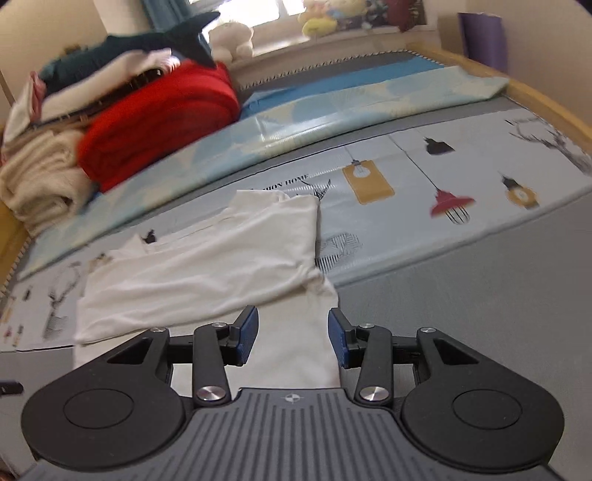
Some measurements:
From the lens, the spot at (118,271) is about 47.5 cm away.
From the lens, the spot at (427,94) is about 58.8 cm away.
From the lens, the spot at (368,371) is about 6.8 cm away.
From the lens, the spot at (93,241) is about 63.1 cm away.
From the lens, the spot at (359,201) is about 41.1 cm away.
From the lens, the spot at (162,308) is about 37.9 cm away.
